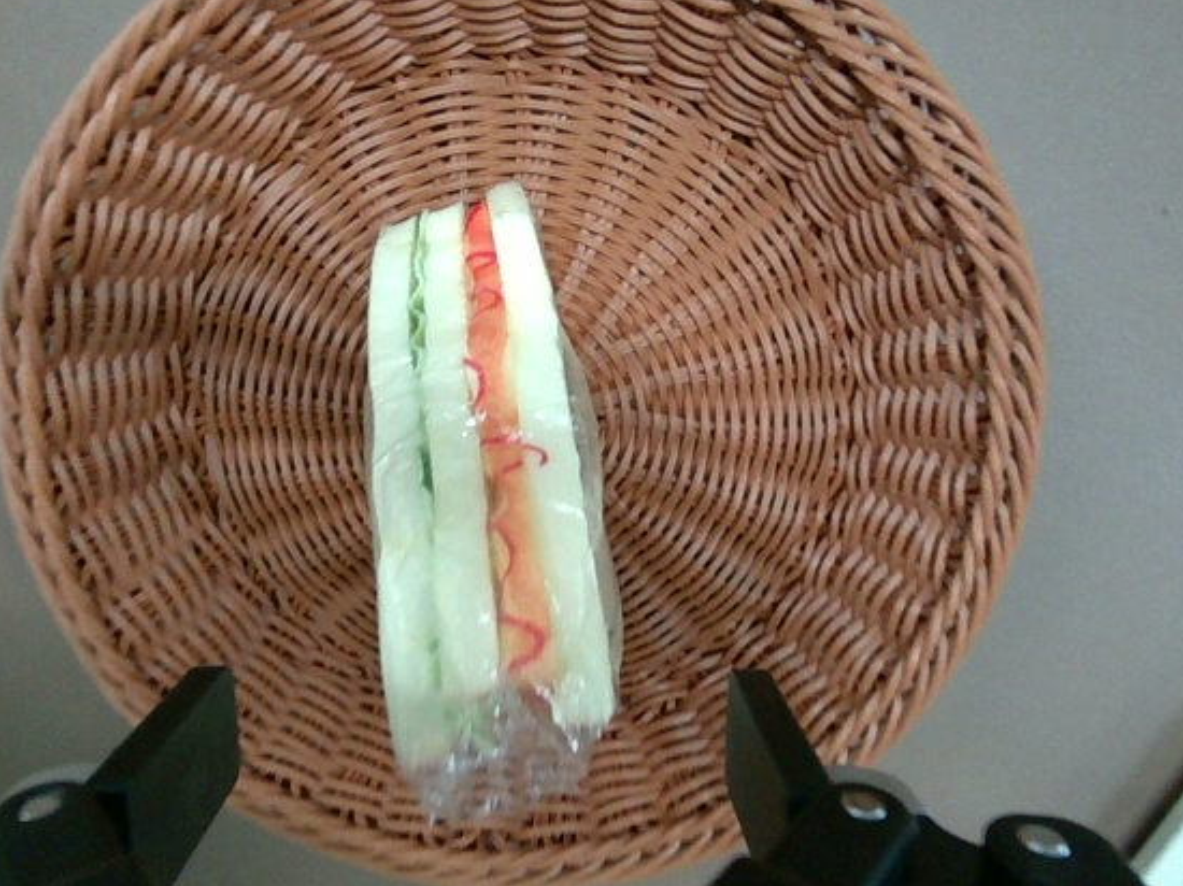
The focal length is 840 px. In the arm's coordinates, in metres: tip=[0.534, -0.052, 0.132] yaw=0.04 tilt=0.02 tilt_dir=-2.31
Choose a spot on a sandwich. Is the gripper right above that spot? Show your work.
Sandwich: pixel (482, 510)
Spot straight below the gripper: (490, 667)
Error right in the image ≈ -0.003 m
Error up in the image ≈ 0.026 m
Image right, in the arm's axes = (cos(yaw), sin(yaw)) = (cos(0.04), sin(0.04)) = (0.999, 0.040)
Image up, in the arm's axes = (-sin(yaw), cos(yaw)) = (-0.040, 0.999)
Move = error right · image right + error up · image up = -0.003 · (0.999, 0.040) + 0.026 · (-0.040, 0.999) = (-0.004, 0.026) m
Target = tip + move = (0.534, -0.052) + (-0.004, 0.026) = (0.530, -0.026) m
Length of the move = √((-0.004)² + 0.026²) = 0.026 m
Lined up (within 0.02 m)? 0.026 ≥ 0.02, so no
